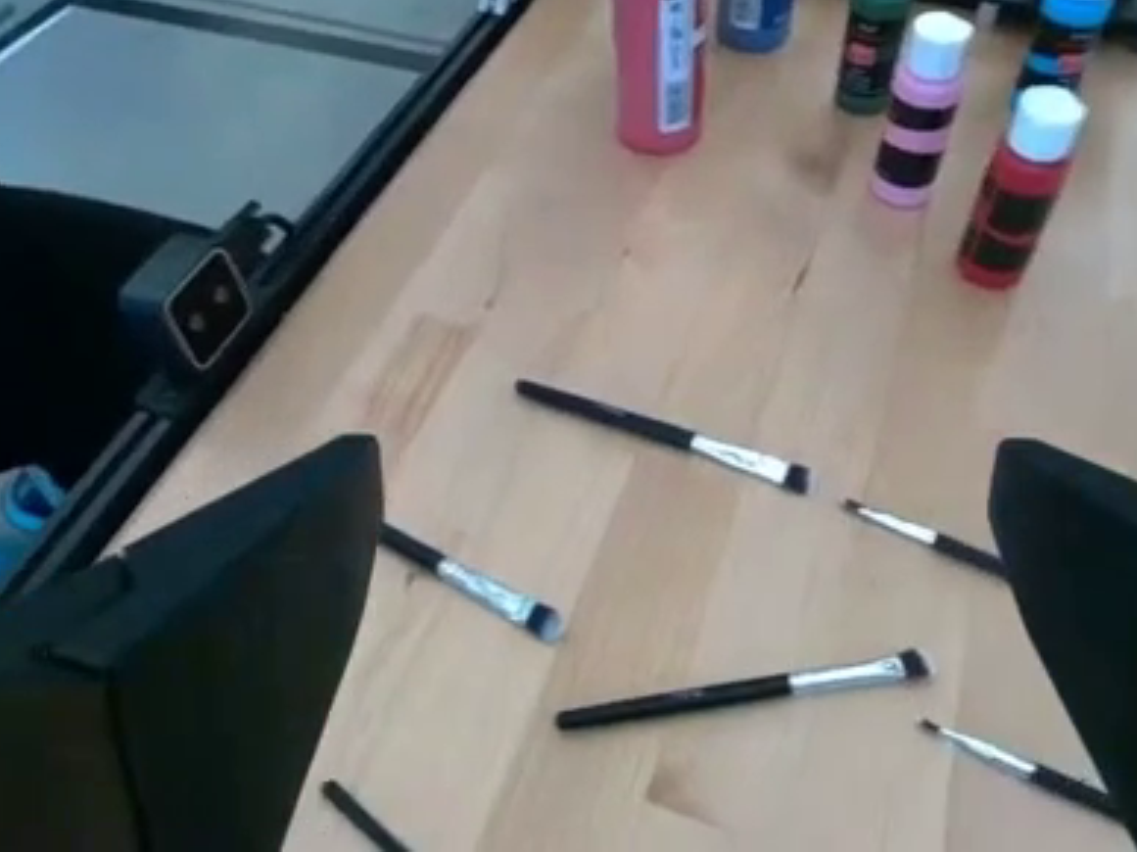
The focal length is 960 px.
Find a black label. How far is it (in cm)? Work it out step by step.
Position in the image: (868, 54)
Edges: (864, 94), (876, 21)
Apparent size = √((876 − 864)² + (94 − 21)²) = 74 px
Real size ≈ 4.2 cm
Depth = focal length × real size / apparent size = 960 × 4.2 / 74 = 54.5 cm
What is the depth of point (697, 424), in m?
0.42
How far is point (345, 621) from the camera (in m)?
0.10
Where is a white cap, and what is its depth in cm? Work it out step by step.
Position in the image: (1053, 113)
Edges: (1037, 159), (1057, 86)
Apparent size = √((1057 − 1037)² + (159 − 86)²) = 76 px
Real size ≈ 3.2 cm
Depth = focal length × real size / apparent size = 960 × 3.2 / 76 = 40.4 cm
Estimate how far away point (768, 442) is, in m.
0.41
